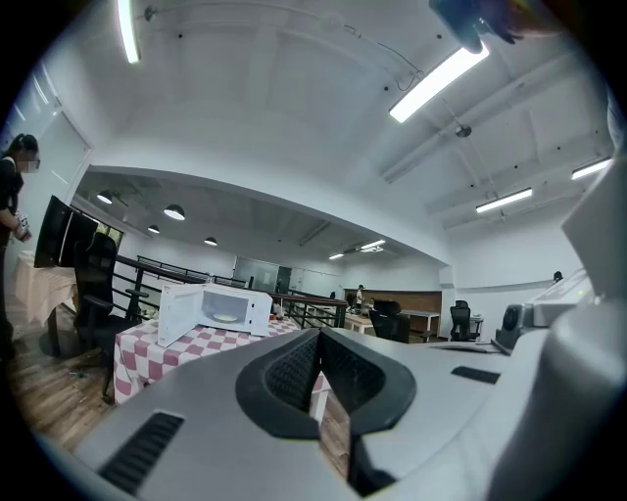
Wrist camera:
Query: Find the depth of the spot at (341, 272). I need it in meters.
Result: Approximately 5.622 m.
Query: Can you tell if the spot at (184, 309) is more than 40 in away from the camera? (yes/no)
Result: No.
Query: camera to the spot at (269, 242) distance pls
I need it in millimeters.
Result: Maybe 5592 mm.
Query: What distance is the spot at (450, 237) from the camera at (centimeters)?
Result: Its depth is about 350.5 cm.
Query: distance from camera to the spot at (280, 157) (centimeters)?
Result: Somewhere near 189.6 cm.
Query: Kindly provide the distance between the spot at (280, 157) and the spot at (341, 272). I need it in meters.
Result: That's roughly 4.539 m.
